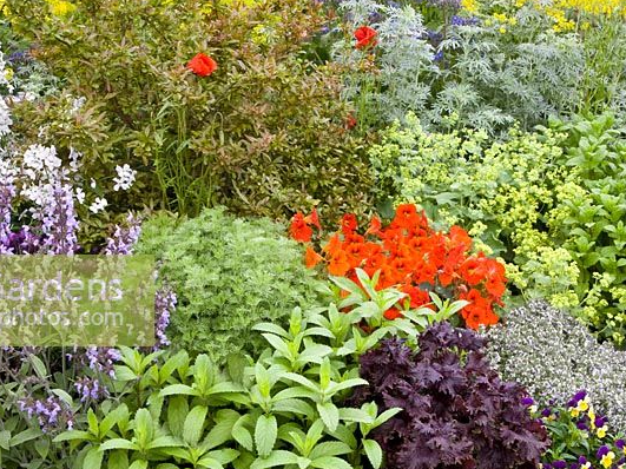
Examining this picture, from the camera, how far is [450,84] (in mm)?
4989

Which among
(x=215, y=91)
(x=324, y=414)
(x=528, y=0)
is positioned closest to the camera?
(x=324, y=414)

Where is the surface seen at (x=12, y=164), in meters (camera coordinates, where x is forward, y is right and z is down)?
(3.38, -1.11, -0.26)

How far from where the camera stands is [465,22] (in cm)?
541

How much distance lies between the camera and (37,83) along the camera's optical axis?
4187 millimetres

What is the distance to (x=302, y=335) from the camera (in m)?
2.82

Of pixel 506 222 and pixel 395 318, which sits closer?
pixel 395 318

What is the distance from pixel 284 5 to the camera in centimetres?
401

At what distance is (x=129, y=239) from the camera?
9.21ft

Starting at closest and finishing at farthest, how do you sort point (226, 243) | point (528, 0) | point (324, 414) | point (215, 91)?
point (324, 414) → point (226, 243) → point (215, 91) → point (528, 0)

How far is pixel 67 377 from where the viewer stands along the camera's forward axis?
9.10ft

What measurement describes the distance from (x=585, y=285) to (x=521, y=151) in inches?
32.7

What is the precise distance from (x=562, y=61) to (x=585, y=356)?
223 cm

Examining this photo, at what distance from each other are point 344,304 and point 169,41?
1.39m

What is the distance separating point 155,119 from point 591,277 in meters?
1.97

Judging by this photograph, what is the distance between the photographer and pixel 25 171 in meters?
3.26

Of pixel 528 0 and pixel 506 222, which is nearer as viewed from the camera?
pixel 506 222

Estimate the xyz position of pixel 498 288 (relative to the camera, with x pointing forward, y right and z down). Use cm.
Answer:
(342, 70, 20)

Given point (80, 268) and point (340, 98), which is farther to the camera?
point (340, 98)

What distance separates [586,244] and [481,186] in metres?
0.54

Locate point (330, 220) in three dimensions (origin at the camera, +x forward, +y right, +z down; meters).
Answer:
(3.95, 0.08, -0.06)

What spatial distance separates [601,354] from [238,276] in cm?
147

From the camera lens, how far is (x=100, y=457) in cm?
252
